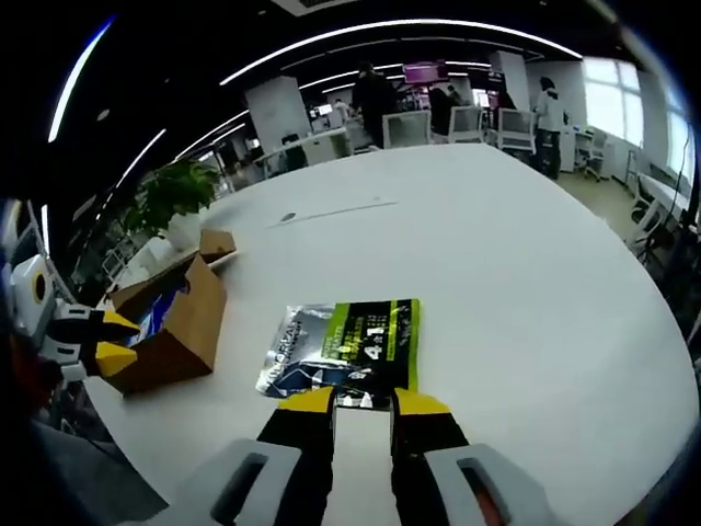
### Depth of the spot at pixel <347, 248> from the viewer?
14.1 in

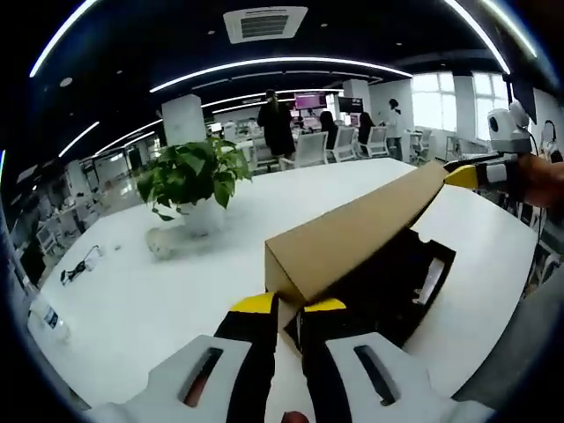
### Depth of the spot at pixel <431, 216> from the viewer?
18.8 in

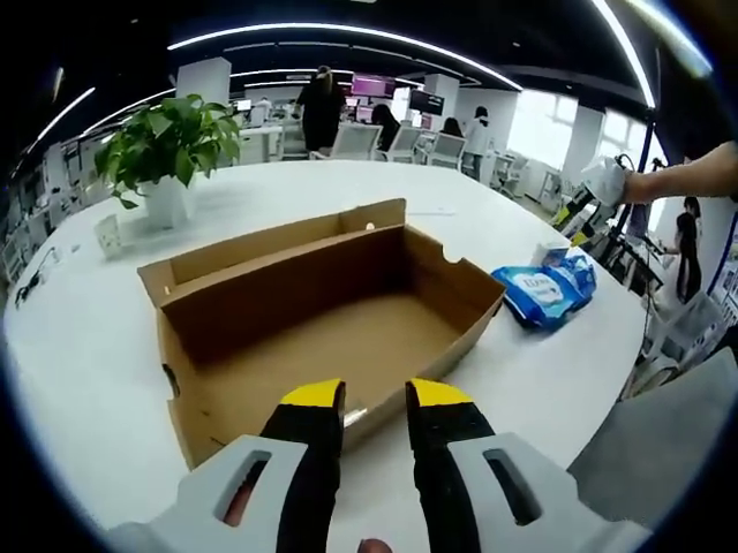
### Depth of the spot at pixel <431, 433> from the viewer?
2.5 in

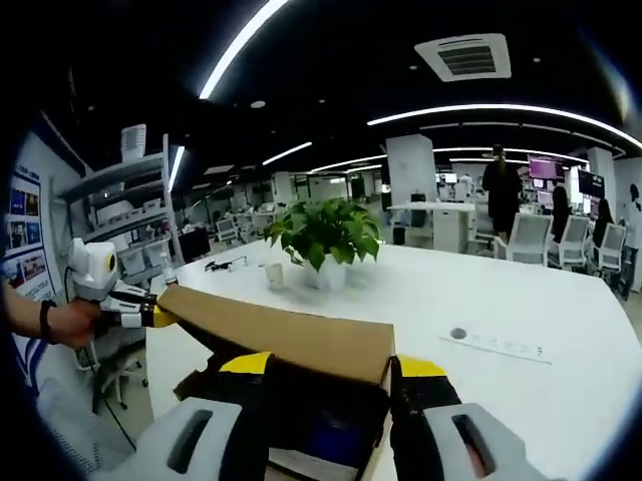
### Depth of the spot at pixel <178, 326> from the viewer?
21.3 in

